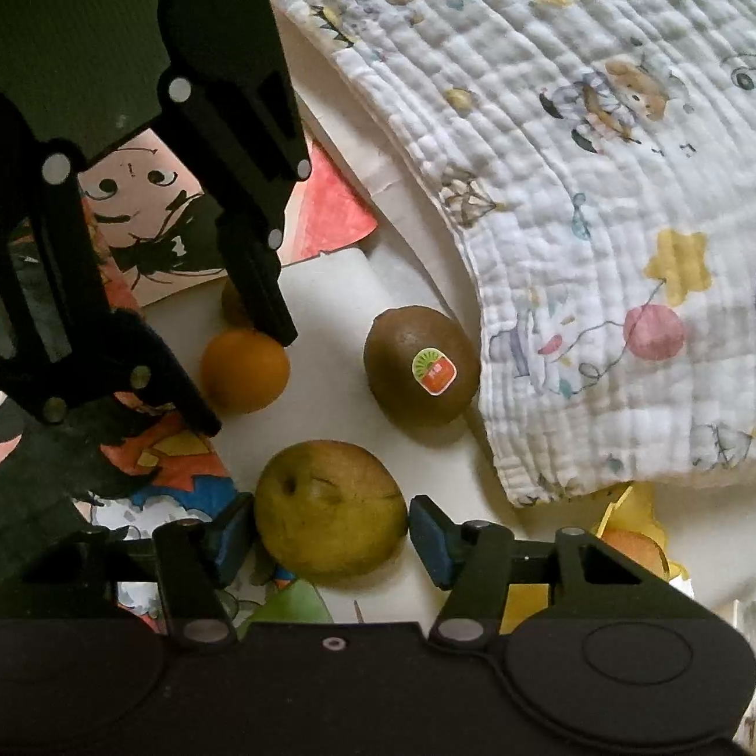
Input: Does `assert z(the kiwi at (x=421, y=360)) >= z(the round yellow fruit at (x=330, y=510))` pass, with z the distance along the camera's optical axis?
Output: yes
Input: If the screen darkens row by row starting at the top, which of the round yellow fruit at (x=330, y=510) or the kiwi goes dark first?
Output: the kiwi
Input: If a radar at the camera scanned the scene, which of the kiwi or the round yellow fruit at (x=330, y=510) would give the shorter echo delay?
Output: the round yellow fruit
